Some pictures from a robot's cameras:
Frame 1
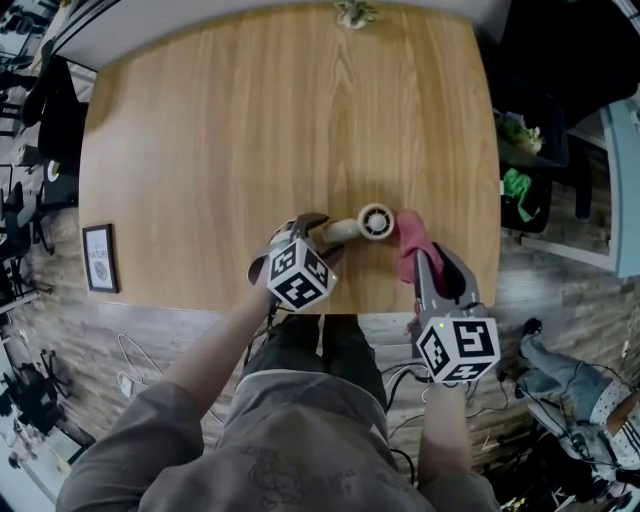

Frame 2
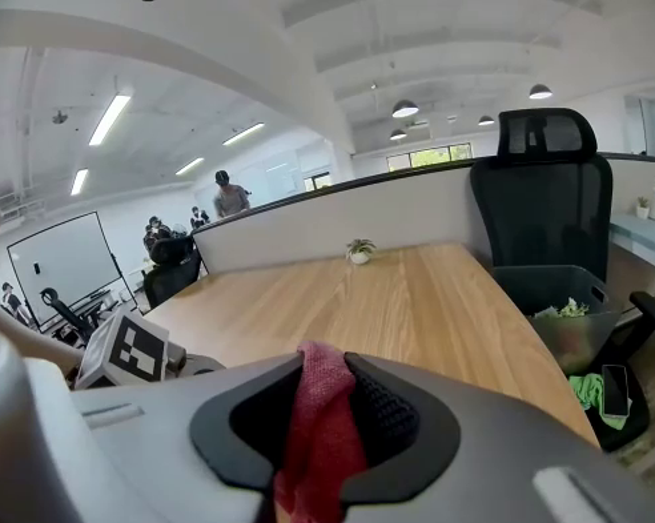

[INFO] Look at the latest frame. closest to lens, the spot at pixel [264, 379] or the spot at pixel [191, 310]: The spot at pixel [264, 379].
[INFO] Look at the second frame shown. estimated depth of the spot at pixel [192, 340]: 459 mm.
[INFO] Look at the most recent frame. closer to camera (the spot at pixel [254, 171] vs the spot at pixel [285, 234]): The spot at pixel [285, 234].
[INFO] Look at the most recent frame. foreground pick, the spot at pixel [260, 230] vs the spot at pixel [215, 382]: The spot at pixel [215, 382].
